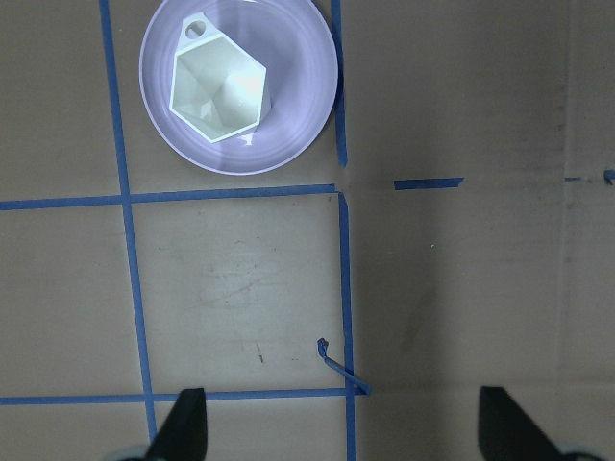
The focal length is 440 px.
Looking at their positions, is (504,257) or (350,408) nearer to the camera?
(504,257)

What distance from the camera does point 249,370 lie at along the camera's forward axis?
0.522 meters

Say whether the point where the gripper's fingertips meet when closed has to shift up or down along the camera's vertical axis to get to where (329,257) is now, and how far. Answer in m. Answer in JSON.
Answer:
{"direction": "up", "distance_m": 0.027}

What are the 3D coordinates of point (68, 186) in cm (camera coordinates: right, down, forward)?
(-27.0, -4.8, 49.2)

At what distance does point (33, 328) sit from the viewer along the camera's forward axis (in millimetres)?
521

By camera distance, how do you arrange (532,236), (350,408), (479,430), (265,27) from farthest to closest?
(350,408), (532,236), (265,27), (479,430)

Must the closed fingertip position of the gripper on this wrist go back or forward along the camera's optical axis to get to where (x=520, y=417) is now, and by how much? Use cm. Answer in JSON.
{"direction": "back", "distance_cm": 3.8}

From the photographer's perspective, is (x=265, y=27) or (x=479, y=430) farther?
(x=265, y=27)

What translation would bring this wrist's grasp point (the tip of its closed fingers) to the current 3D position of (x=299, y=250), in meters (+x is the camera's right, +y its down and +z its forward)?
(-0.026, -0.036, 0.336)

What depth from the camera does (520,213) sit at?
48.3cm

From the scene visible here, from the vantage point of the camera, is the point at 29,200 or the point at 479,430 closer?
the point at 479,430

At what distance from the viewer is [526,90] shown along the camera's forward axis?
1.514ft

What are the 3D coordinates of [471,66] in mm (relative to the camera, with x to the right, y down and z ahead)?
(165, -169, 459)

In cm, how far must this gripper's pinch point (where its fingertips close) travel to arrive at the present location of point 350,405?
39.7

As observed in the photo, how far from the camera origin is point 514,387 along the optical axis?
516 mm

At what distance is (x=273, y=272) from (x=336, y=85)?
0.212m

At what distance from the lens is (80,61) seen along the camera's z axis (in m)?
0.470

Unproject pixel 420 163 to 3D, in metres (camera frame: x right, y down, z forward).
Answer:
(0.117, -0.071, 0.477)

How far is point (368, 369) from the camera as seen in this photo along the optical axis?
0.518 m

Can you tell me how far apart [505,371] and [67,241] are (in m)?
0.523

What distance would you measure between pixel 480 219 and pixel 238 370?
0.325 meters

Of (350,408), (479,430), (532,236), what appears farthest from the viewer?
(350,408)

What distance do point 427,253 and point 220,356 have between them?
26.6 centimetres

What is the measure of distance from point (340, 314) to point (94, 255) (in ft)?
0.944

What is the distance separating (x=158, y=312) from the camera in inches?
20.23

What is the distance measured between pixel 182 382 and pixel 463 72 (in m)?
0.470

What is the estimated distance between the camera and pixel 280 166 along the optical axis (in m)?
0.482
